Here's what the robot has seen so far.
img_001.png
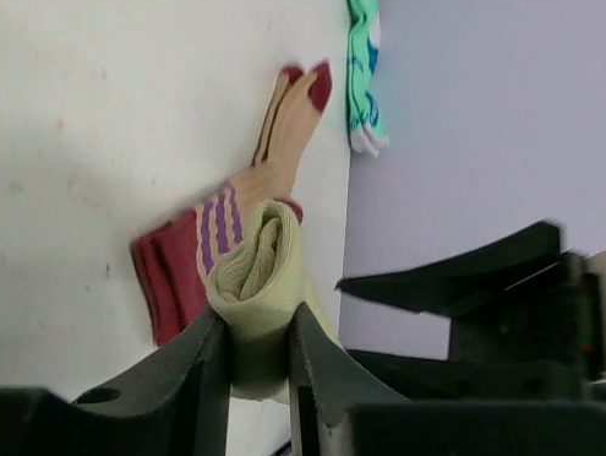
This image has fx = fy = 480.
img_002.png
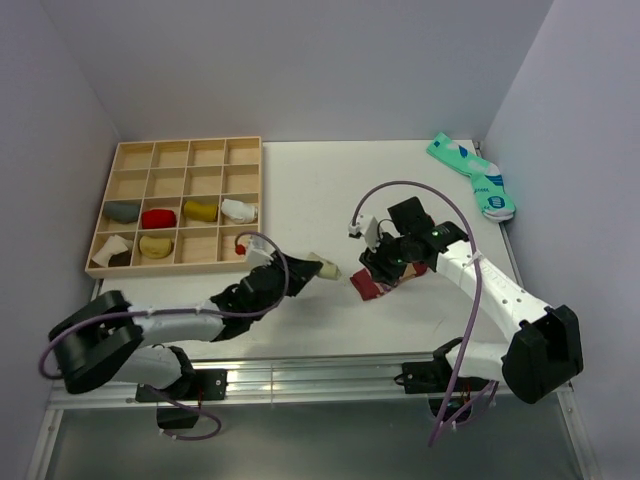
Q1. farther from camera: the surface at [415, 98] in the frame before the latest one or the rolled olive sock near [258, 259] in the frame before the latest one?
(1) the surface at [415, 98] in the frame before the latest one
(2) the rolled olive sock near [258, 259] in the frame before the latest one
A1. 1

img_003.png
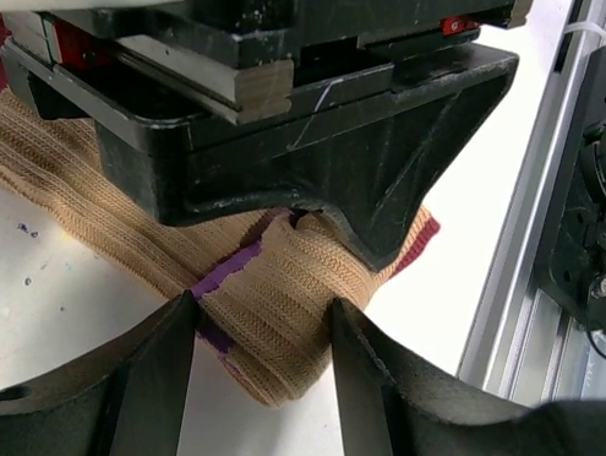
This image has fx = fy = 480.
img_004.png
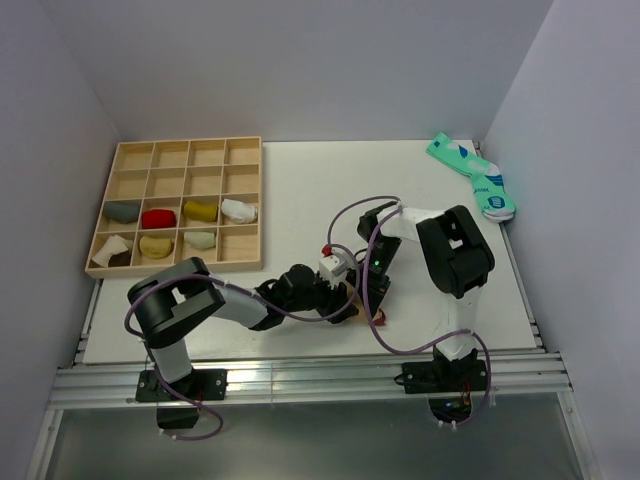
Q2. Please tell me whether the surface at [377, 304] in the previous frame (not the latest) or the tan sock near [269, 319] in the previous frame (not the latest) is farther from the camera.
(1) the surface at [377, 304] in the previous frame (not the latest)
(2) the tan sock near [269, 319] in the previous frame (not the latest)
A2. 1

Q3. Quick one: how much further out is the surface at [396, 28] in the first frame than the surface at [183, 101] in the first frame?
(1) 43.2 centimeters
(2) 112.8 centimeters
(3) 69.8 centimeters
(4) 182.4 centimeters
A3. 1

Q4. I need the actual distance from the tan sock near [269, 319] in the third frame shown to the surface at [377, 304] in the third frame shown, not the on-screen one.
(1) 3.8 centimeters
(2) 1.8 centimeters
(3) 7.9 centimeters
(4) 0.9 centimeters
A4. 3

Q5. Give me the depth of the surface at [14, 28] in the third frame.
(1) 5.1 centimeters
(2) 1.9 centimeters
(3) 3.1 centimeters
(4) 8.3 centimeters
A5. 4

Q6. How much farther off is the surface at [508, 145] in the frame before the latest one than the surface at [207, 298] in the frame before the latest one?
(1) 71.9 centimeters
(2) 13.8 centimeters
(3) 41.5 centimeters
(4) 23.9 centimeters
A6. 2

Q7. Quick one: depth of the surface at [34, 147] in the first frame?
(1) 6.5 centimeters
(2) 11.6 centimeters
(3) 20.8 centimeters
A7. 3

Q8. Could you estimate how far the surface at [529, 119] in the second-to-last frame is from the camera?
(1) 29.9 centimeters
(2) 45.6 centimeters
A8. 1

